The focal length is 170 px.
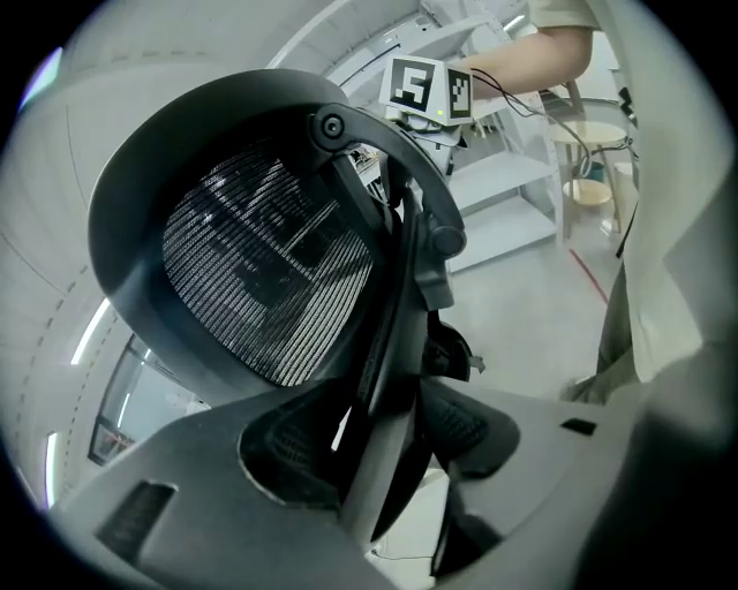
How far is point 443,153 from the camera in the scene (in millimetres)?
173

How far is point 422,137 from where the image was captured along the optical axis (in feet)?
0.561

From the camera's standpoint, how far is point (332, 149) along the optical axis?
11.9 centimetres
